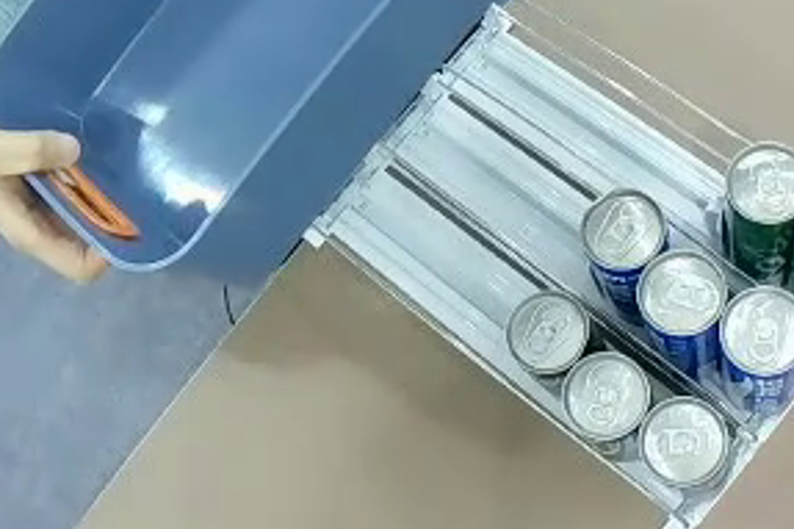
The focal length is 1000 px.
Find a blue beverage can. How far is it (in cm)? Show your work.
Position in the image: (681, 286)
Edge pixels: (640, 314), (720, 314)
Span in the image = 720 - 640 = 80 px
True span ~ 4.6 cm
Distance from the camera = focal length * true span / span in the image = 1000 * 4.6 / 80 = 57.5 cm
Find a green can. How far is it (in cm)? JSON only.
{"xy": [767, 175], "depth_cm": 56.8}
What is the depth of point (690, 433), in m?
0.557
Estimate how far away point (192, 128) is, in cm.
70.1
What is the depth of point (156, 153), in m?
0.707
